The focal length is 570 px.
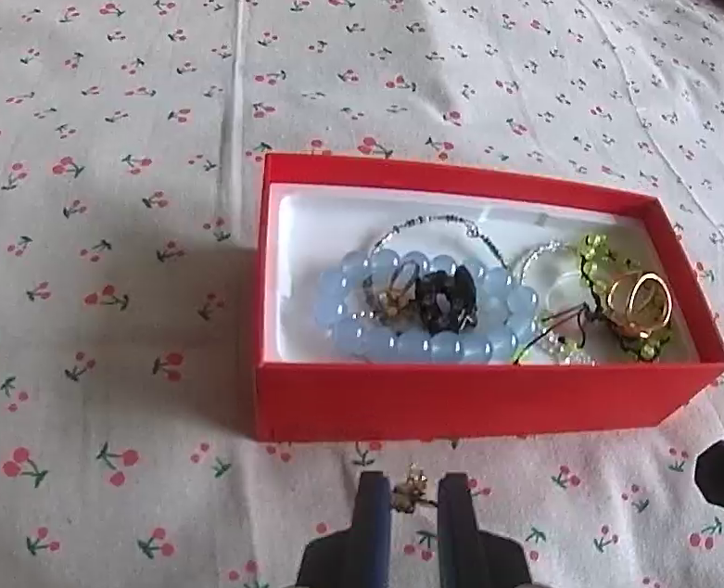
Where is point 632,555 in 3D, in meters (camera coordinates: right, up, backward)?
(0.106, -0.102, -0.190)

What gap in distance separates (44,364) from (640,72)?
0.462 m

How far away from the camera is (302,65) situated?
33.3 centimetres

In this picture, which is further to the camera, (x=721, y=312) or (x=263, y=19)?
(x=263, y=19)

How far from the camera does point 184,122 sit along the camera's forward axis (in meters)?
0.284

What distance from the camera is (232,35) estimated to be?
1.097 ft

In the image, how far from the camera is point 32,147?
0.258 meters

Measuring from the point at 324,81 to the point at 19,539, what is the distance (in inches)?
11.28

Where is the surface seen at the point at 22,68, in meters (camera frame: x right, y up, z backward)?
(-0.215, 0.146, -0.294)

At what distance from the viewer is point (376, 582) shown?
76mm

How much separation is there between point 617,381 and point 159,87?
0.285m

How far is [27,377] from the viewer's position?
0.620 ft

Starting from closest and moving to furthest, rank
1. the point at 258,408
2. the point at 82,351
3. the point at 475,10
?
the point at 258,408 < the point at 82,351 < the point at 475,10

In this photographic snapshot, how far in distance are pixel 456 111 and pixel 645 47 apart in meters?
0.254

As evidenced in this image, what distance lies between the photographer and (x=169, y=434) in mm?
189

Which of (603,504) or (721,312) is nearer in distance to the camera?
(603,504)

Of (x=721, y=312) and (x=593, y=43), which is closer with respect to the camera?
(x=721, y=312)

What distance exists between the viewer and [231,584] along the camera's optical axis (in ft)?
0.529

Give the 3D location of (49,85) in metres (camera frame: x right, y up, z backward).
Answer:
(-0.190, 0.129, -0.292)

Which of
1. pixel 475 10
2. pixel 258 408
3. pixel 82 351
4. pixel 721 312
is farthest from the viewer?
pixel 475 10

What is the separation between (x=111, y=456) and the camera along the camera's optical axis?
0.178 metres

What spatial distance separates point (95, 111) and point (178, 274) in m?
0.129

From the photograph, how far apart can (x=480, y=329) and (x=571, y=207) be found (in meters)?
0.086
